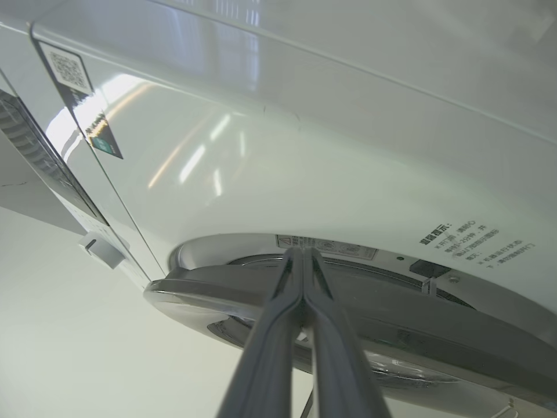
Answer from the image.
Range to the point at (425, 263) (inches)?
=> roughly 8.1 in
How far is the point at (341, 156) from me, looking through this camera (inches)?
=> roughly 6.1 in
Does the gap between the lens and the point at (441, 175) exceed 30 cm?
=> nope
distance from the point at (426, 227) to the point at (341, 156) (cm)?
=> roughly 7.0 cm
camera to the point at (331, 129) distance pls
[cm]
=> roughly 14.6 cm
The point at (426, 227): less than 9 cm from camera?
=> nope
